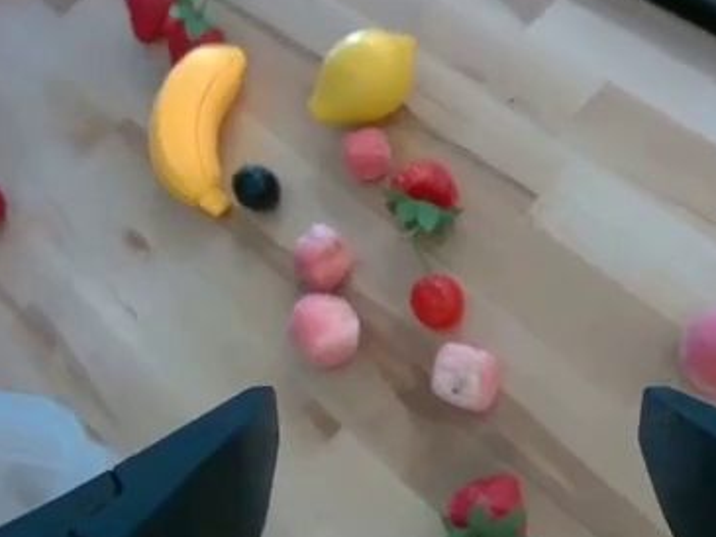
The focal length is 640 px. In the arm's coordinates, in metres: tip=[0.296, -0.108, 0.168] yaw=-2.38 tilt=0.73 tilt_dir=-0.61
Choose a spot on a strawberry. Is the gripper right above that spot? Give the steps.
Strawberry: pixel (483, 516)
Where the gripper would land: (514, 485)
Error right in the image ≈ -0.012 m
Error up in the image ≈ -0.012 m
Image right, in the arm's axes = (cos(yaw), sin(yaw)) = (cos(-2.38), sin(-2.38)) = (-0.724, -0.690)
Image up, in the arm's axes = (-sin(yaw), cos(yaw)) = (0.690, -0.724)
Move = error right * image right + error up * image up = -0.012 * (-0.724, -0.690) + (-0.012) * (0.690, -0.724) = (0.000, 0.017) m
Goal = tip + move = (0.296, -0.108) + (0.000, 0.017) = (0.296, -0.091) m
Distance to move = sqrt(0.000^2 + 0.017^2) = 0.017 m
Lined up (within 0.02 m)? 0.017 < 0.02, so yes
